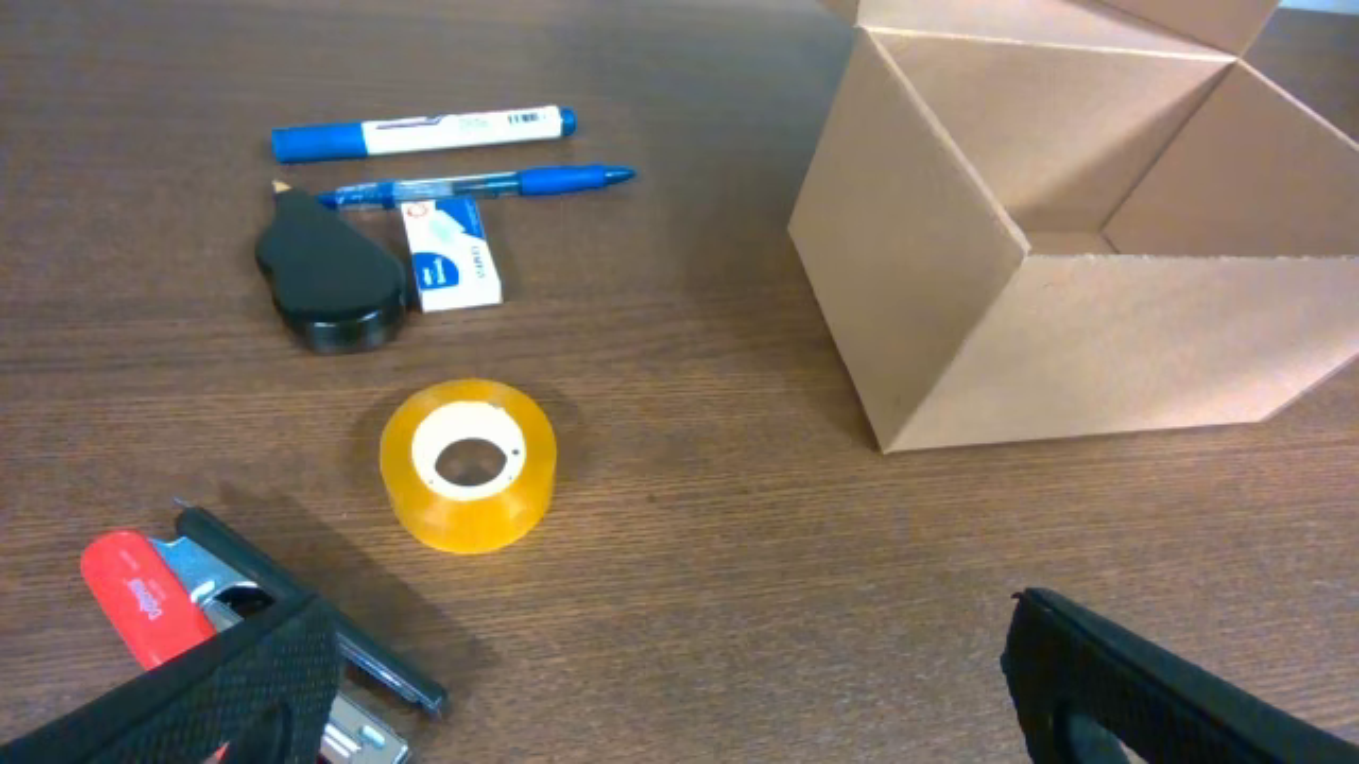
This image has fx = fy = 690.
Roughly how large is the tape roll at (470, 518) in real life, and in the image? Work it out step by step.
Actual size ≈ 5.7 cm
Edge pixels: (468, 380), (468, 552)
Size in pixels = 552 - 380 = 172 px
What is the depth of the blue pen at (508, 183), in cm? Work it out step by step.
Actual size ≈ 14.0 cm
Edge pixels: (319, 198), (632, 174)
Size in pixels = √((632 - 319)² + (198 - 174)²) = 314 px
Distance from the camera = focal length · actual size / size in pixels = 690 · 14.0 / 314 = 30.8 cm
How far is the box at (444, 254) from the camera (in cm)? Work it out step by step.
Actual size ≈ 2.9 cm
Edge pixels: (412, 260), (488, 246)
Size in pixels = √((488 - 412)² + (260 - 246)²) = 77 px
Distance from the camera = focal length · actual size / size in pixels = 690 · 2.9 / 77 = 26.0 cm
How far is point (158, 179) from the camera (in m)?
0.29
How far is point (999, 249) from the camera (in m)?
0.20
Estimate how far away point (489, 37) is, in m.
0.41
